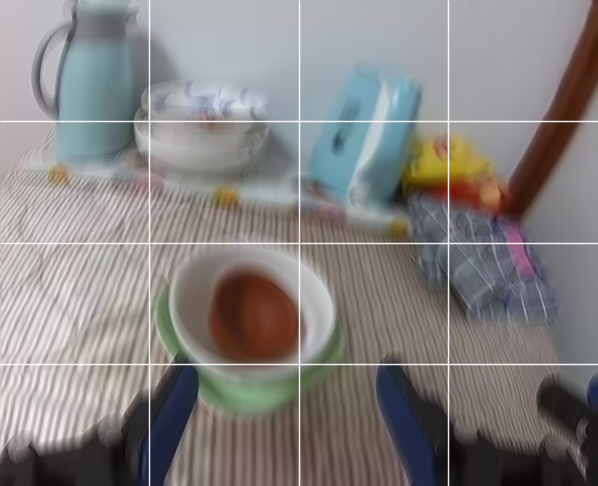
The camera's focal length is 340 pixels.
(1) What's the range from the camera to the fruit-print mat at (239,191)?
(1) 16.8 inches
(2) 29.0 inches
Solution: 1
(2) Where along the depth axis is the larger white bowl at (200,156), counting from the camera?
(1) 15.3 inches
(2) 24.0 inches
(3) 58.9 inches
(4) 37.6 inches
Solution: 1
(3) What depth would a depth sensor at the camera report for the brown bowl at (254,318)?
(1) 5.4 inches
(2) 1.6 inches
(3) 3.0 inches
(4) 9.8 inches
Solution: 4
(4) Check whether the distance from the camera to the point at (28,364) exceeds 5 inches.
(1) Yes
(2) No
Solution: 1
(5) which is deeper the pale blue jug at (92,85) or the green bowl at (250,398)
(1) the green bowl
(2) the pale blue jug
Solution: 2
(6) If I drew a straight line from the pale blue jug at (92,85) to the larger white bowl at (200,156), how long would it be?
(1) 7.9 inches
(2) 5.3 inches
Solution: 1
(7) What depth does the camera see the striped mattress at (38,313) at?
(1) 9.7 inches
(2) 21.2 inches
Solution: 1
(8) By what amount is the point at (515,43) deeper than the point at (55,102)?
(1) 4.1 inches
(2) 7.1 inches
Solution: 1
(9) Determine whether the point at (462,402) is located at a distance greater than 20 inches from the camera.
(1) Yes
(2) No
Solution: 2
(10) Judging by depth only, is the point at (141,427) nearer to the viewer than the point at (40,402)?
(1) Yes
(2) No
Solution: 1
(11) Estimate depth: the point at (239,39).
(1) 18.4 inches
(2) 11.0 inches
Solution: 1
